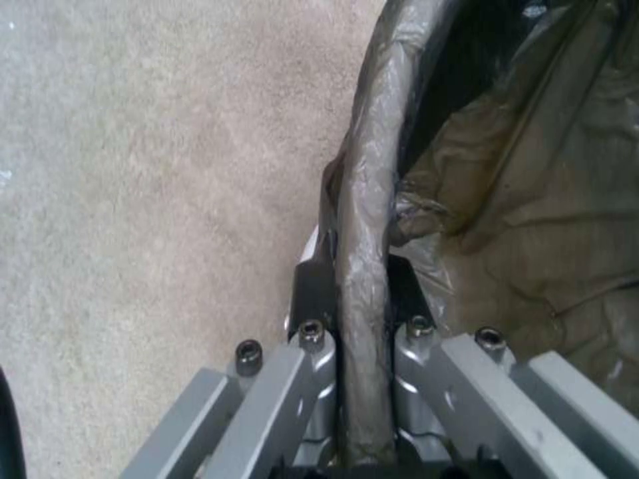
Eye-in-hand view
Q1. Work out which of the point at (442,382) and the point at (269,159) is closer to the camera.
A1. the point at (442,382)

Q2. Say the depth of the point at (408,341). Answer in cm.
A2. 9.8 centimeters

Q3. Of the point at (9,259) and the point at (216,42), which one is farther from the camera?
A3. the point at (216,42)

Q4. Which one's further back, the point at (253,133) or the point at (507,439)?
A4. the point at (253,133)

